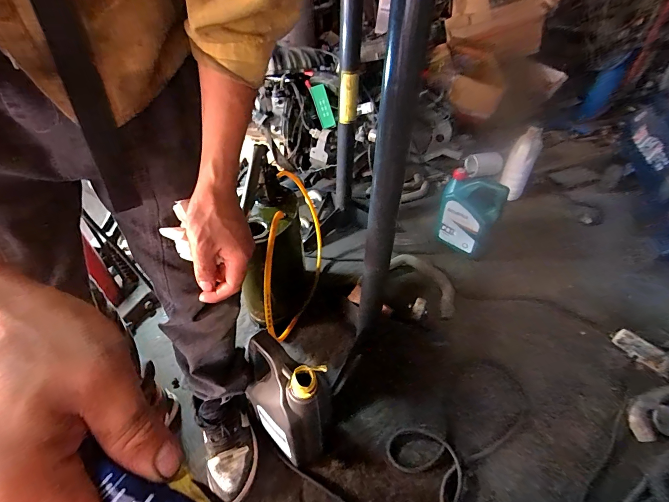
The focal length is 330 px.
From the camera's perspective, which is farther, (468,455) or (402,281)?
(402,281)

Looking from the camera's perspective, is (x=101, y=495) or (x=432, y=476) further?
(x=432, y=476)

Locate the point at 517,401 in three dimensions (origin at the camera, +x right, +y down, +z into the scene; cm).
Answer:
(48.0, 39.4, 87.1)

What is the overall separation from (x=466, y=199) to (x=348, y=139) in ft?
1.565

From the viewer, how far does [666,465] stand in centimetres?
69.6

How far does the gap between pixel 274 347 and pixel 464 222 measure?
2.912ft

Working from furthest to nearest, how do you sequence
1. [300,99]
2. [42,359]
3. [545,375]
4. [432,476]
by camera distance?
[300,99] → [545,375] → [432,476] → [42,359]

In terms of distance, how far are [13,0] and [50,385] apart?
33.0 cm

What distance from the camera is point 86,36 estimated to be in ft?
1.006

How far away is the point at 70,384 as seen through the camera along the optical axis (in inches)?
5.09

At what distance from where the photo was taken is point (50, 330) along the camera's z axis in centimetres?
13.6

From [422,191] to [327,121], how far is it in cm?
58.7

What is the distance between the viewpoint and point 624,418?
30.37 inches

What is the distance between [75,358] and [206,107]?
0.944ft

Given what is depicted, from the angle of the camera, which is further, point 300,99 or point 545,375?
point 300,99

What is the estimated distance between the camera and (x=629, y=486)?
0.687 m

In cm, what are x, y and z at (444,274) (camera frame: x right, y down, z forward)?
(38.5, 8.3, 116.6)

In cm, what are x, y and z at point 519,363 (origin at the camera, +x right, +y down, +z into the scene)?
(53.0, 32.2, 95.1)

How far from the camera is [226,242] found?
0.354 meters

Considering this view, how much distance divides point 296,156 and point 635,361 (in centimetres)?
143.8

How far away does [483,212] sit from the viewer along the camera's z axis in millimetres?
1239

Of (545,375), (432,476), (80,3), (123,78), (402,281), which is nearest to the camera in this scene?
(80,3)

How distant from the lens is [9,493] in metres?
0.113
